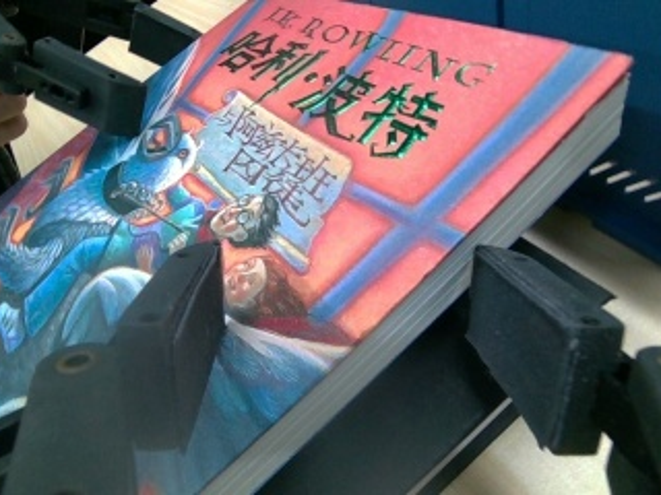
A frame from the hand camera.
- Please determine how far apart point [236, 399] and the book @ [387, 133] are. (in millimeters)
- 70 millimeters.
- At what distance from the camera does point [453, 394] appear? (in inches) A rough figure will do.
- 4 inches.
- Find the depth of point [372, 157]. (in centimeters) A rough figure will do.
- 11 centimeters.
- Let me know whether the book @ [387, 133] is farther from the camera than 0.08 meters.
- Yes.
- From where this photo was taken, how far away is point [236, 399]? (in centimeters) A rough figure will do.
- 9 centimeters.
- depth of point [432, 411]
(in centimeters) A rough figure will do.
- 11 centimeters.
